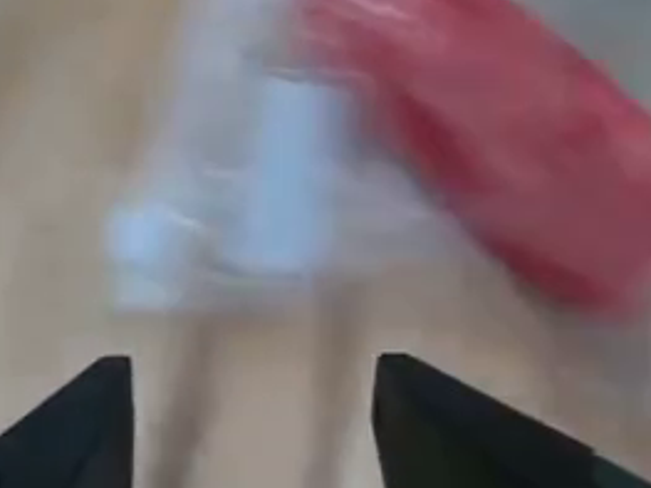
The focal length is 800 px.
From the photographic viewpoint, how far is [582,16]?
26.4cm

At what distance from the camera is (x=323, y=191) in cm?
21.6

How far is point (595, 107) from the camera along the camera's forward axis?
0.638 feet

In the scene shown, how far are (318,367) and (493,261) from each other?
0.054m

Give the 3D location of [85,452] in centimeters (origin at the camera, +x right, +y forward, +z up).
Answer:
(-2.2, 7.2, -1.9)

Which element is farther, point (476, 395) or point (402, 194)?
point (402, 194)

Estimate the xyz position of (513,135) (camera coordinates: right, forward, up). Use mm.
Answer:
(41, 193, 25)

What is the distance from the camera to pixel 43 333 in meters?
0.183

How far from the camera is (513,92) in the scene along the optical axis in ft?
0.644

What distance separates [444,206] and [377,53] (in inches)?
1.69

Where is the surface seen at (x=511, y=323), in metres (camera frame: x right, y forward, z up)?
(0.043, 0.203, -0.019)

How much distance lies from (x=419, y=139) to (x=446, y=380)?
114 millimetres

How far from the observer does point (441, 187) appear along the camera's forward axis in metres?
0.210

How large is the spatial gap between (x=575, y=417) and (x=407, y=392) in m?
0.109

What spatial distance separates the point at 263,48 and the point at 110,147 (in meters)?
0.057

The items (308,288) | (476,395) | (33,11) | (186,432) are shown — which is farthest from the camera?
(33,11)

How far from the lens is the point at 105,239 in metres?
0.199

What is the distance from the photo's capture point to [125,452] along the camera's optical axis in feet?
0.299

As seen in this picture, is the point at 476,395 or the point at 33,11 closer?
the point at 476,395

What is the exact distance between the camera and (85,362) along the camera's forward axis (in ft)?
0.594

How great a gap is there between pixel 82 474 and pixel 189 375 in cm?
11.5

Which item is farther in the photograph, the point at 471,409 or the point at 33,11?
the point at 33,11

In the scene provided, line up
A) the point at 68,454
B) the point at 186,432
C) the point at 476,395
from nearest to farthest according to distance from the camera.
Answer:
the point at 68,454 < the point at 476,395 < the point at 186,432
